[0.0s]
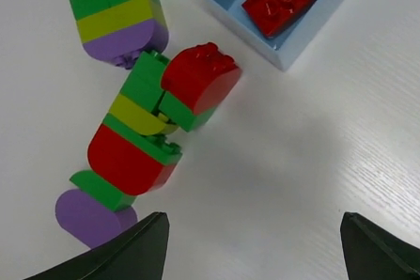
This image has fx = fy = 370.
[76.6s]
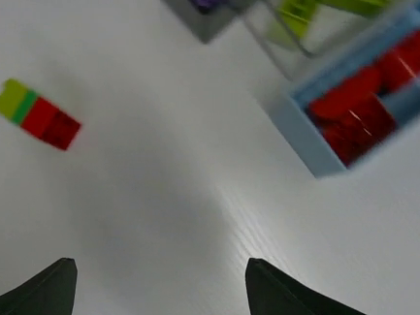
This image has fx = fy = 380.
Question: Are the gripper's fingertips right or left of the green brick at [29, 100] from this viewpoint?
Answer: right

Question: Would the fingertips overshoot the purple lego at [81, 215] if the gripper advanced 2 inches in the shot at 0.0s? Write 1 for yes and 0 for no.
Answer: 0

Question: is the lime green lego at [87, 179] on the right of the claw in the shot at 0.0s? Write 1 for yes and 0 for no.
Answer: 0

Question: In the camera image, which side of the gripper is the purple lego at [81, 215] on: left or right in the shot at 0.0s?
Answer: left

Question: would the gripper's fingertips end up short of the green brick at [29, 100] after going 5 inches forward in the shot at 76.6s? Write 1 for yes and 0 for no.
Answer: 1

